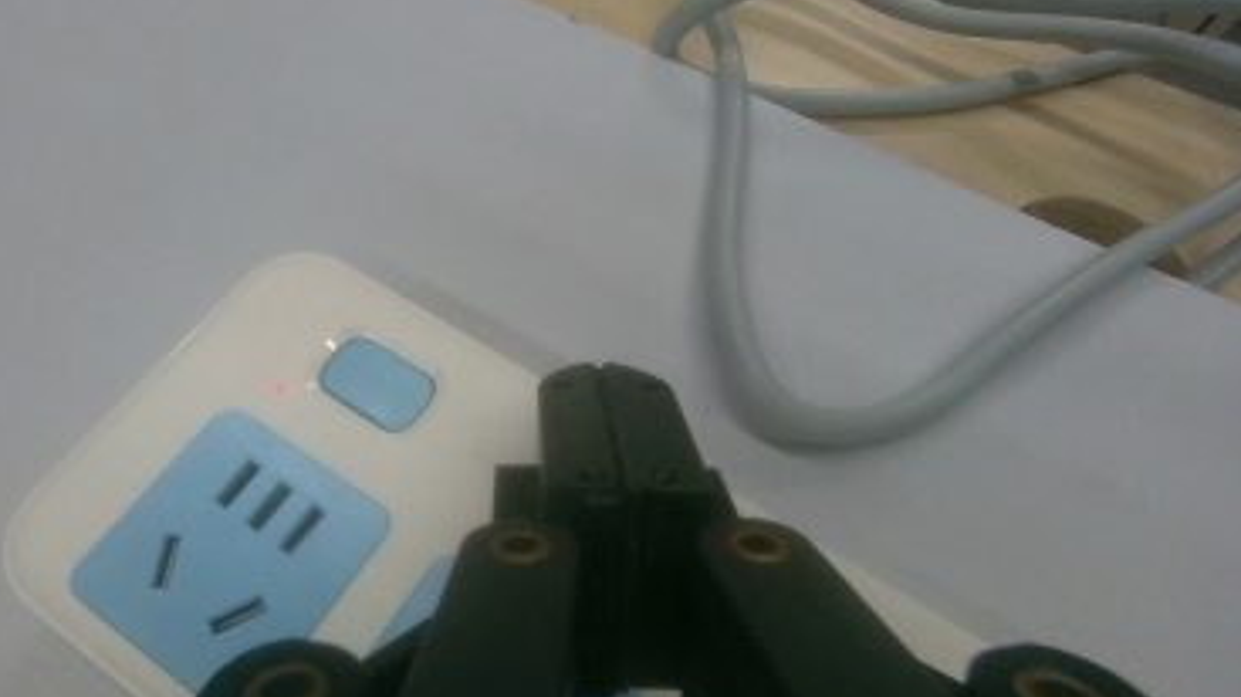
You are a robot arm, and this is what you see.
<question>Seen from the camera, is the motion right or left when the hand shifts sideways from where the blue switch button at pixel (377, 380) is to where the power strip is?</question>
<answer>left</answer>
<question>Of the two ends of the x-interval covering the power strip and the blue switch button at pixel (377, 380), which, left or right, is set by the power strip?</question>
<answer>left</answer>
